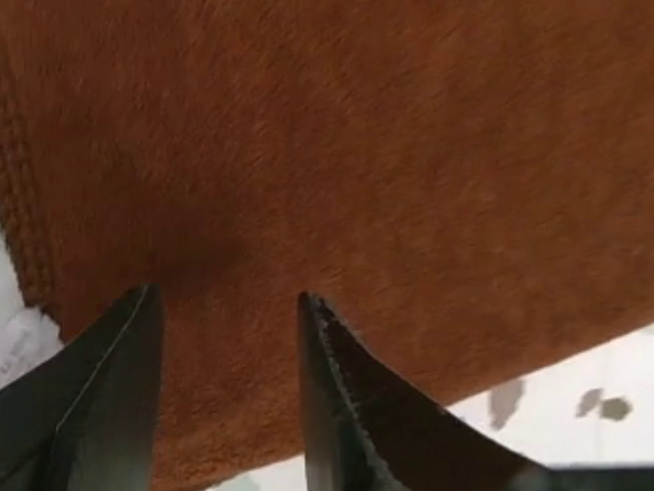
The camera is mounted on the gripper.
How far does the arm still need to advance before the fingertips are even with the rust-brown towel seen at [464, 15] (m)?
~0.058 m
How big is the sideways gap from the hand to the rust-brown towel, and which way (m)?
0.051 m to the right
